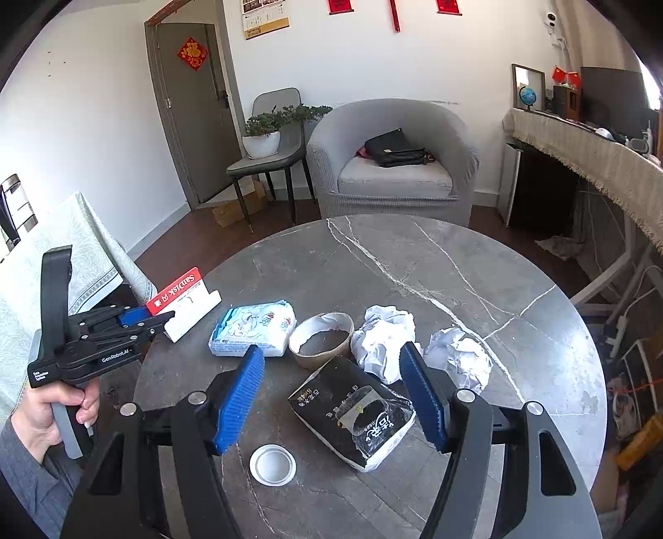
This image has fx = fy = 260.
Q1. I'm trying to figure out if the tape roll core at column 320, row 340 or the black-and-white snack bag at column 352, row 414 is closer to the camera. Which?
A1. the black-and-white snack bag

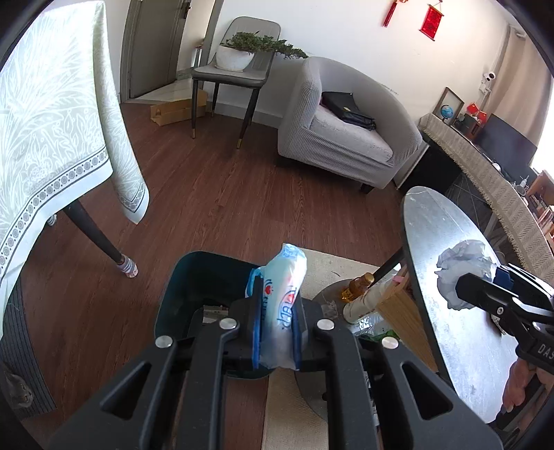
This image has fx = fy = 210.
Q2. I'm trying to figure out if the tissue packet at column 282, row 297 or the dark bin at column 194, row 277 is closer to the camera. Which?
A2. the tissue packet

